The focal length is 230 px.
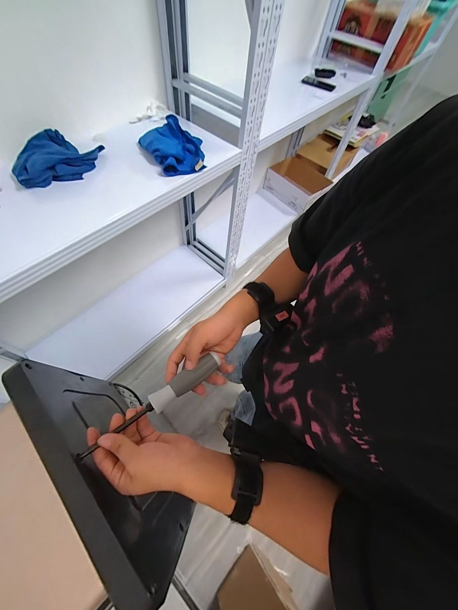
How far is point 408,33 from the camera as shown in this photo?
1.21 m

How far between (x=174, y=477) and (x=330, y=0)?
2092mm

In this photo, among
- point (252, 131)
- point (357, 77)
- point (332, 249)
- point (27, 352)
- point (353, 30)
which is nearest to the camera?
point (332, 249)

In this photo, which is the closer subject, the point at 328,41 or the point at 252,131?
the point at 252,131

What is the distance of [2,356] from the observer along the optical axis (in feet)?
3.38

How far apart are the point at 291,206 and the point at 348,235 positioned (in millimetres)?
1691

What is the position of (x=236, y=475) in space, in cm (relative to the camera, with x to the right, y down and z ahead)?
(0.8, 20.2, 27.9)

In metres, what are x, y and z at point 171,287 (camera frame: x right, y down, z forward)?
(-0.360, -0.113, 1.414)

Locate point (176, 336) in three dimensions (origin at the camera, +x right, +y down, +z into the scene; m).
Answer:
(-0.317, 0.186, 1.388)

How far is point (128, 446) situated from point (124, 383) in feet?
3.53

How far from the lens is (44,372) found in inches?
13.67

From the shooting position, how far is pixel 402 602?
0.19m

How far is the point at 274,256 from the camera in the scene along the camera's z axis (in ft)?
5.85

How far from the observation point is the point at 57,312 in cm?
116.8

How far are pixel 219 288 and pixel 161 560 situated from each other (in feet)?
4.28

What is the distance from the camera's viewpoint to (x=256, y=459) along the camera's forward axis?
12.02 inches

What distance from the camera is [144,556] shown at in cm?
25.4

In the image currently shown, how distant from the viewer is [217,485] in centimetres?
26.9

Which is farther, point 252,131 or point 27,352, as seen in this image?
point 27,352

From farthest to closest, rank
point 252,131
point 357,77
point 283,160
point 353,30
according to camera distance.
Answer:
point 283,160, point 353,30, point 357,77, point 252,131

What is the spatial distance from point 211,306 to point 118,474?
1.27 m

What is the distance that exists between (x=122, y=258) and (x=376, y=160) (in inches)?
52.07

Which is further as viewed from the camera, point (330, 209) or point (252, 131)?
point (252, 131)
